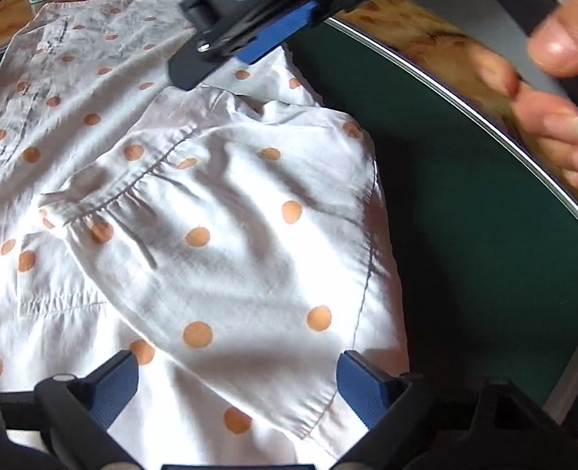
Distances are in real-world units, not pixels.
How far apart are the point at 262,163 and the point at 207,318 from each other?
102mm

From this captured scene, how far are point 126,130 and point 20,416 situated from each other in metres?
0.225

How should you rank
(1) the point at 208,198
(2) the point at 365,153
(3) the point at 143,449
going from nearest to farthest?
(3) the point at 143,449 → (1) the point at 208,198 → (2) the point at 365,153

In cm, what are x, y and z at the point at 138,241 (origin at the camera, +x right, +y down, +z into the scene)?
(-7.6, 0.3, 19.2)

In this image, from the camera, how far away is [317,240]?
19.7 cm

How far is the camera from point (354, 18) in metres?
0.466

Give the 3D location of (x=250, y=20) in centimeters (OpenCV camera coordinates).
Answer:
(-1.1, -6.9, 11.4)

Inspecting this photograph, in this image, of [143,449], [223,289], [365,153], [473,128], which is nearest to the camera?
[143,449]

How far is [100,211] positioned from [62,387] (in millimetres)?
138

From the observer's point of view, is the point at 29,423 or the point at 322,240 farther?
the point at 322,240

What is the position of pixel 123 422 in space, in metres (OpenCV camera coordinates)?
(-0.071, 0.083, 0.150)

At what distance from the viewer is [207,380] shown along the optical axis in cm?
16.5

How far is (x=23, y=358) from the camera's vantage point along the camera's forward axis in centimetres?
15.4

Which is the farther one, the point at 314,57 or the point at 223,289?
the point at 314,57

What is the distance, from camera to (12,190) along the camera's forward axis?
0.699 ft

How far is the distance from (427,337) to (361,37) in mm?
336

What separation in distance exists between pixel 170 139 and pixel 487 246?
0.225 meters

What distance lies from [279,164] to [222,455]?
0.168m

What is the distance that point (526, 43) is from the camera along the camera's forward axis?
107 millimetres

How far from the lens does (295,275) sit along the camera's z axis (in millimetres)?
198

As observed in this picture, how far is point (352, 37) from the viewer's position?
0.400 m

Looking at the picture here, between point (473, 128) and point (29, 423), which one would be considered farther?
point (473, 128)

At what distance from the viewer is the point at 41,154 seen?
0.233 meters
